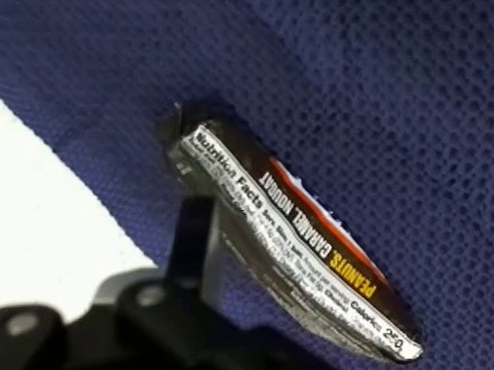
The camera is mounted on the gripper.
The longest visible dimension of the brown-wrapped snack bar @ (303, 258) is 12.0 cm.
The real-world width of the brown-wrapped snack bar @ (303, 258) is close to 3.4 cm.
